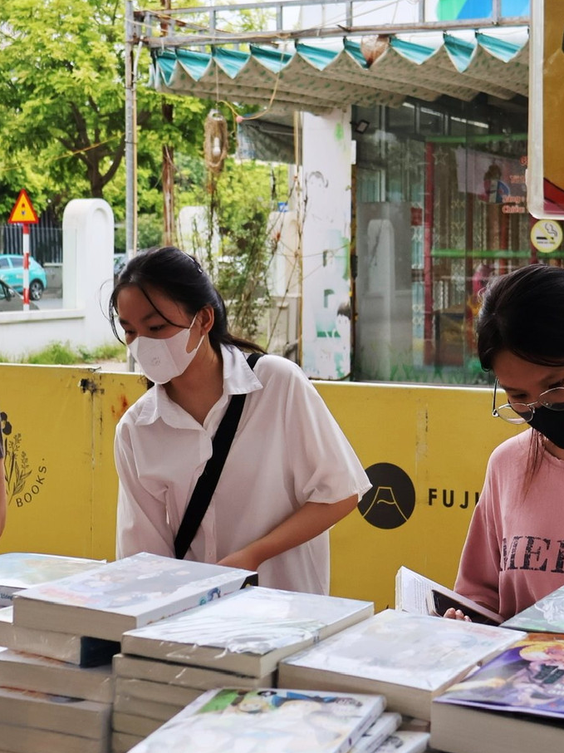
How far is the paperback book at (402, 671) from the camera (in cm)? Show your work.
Endpoints: (278, 684), (525, 634)
Physical size ≈ 33.3 cm
Apparent size = √((525 − 278)² + (684 − 634)²) = 252 px
Focal length ≈ 1170 px
Distance = focal length × physical size ÷ apparent size = 1170 × 33.3 ÷ 252 = 154.6 cm
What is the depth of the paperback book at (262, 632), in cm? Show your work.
Endpoints: (122, 651), (372, 605)
Physical size ≈ 35.3 cm
Apparent size = √((372 − 122)² + (651 − 605)²) = 254 px
Distance = focal length × physical size ÷ apparent size = 1170 × 35.3 ÷ 254 = 162.6 cm
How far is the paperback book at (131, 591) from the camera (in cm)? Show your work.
Endpoints: (13, 621), (250, 574)
Physical size ≈ 35.4 cm
Apparent size = √((250 − 13)² + (621 − 574)²) = 242 px
Distance = focal length × physical size ÷ apparent size = 1170 × 35.4 ÷ 242 = 171.1 cm
